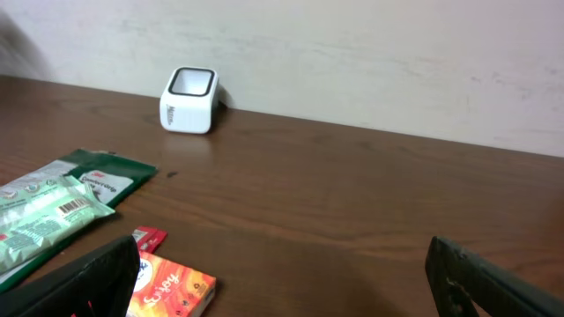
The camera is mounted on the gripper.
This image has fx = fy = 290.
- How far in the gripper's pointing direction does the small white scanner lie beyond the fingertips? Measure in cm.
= 40.7
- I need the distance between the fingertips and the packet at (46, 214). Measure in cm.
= 28.8
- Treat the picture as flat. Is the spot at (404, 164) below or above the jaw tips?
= above
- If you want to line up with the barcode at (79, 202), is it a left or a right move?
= left
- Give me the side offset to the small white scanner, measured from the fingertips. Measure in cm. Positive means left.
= +15.5
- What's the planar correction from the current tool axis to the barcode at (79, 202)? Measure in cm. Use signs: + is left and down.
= [+20.8, +9.4]
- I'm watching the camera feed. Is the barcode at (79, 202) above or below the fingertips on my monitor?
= above
